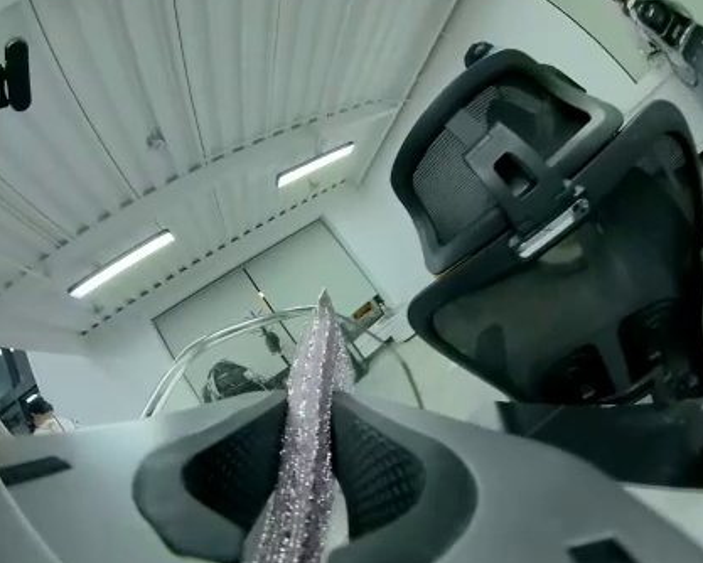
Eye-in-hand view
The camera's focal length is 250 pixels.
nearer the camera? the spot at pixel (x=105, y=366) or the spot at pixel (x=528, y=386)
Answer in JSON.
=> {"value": "spot at pixel (x=528, y=386)"}
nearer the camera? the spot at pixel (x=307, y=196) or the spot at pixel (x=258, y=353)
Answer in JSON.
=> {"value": "spot at pixel (x=258, y=353)"}
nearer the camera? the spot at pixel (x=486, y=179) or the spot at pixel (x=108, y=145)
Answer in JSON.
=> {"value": "spot at pixel (x=486, y=179)"}
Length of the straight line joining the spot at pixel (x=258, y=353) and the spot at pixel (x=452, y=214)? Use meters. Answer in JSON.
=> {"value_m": 3.883}
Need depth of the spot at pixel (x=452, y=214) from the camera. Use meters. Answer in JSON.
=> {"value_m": 0.353}
